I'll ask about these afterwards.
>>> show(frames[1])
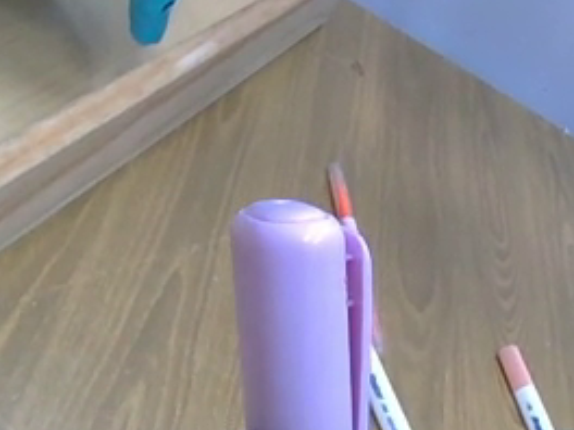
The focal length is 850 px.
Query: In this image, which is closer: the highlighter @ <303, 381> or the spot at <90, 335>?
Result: highlighter @ <303, 381>
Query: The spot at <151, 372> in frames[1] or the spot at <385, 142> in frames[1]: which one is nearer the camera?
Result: spot at <151, 372> in frames[1]
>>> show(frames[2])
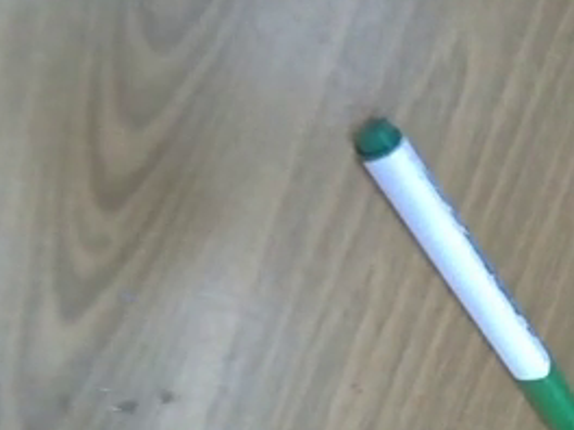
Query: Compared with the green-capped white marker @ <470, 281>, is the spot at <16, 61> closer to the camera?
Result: Yes
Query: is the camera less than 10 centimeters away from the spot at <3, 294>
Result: No
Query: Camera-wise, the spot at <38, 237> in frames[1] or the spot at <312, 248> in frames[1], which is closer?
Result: spot at <312, 248> in frames[1]
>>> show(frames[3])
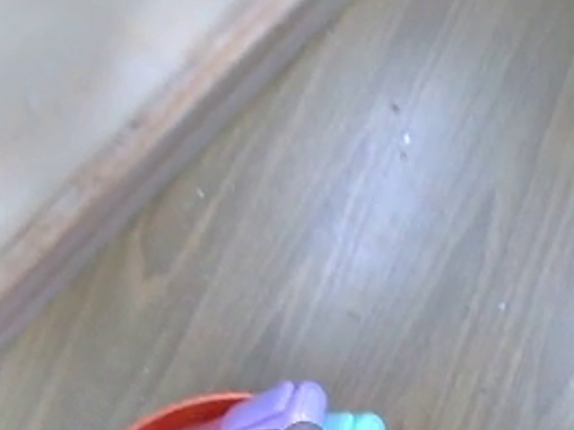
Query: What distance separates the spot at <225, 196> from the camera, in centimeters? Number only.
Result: 46.0
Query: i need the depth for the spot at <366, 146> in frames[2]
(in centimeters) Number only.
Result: 23.0
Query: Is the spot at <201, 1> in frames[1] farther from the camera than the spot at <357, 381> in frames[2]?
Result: Yes
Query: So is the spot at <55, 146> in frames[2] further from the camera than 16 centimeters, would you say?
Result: Yes
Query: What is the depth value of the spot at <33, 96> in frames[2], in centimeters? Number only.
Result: 21.1
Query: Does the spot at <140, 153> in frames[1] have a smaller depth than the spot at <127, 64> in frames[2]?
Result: No
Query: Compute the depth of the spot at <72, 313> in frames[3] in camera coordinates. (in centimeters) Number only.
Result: 44.4
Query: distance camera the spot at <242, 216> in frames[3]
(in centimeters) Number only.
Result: 45.7
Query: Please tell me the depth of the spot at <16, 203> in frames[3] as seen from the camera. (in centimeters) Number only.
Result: 45.6
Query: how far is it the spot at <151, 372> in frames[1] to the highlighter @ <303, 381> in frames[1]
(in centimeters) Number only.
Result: 25.7
